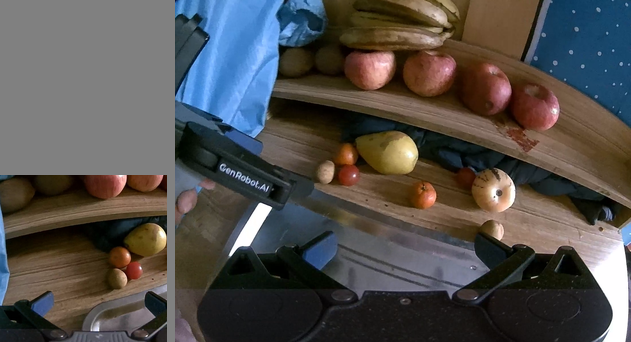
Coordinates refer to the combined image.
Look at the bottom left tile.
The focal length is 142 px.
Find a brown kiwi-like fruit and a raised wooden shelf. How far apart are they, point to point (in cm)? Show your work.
Brown kiwi-like fruit: at (116, 278), depth ≈ 18.4 cm
Raised wooden shelf: at (98, 209), depth ≈ 18.3 cm
Offset in the image plane ≈ 9.6 cm
Depth offset = 18.4 − 18.3 = 0.1 cm
Straight-line distance = √(offset in the image plane² + depth offset²) = √(9.6² + 0.1²) = 9.6 cm
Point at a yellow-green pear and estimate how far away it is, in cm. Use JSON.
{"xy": [146, 239], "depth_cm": 19.2}
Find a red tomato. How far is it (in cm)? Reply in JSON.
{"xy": [134, 270], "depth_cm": 19.5}
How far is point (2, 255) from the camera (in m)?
0.160
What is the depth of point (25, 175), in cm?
15.9
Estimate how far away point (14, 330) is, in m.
0.053
